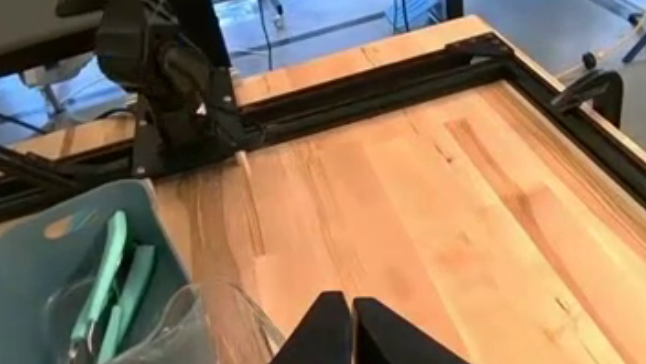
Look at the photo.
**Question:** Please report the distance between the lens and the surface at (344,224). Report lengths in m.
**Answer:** ~0.536 metres

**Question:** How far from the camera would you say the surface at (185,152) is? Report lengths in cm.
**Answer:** ~64.6 centimetres

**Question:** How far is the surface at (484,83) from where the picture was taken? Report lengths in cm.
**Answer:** ~68.3 centimetres

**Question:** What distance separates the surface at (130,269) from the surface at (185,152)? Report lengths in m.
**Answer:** ~0.175 metres

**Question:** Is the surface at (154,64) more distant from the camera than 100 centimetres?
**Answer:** No

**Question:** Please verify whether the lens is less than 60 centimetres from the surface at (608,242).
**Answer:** Yes

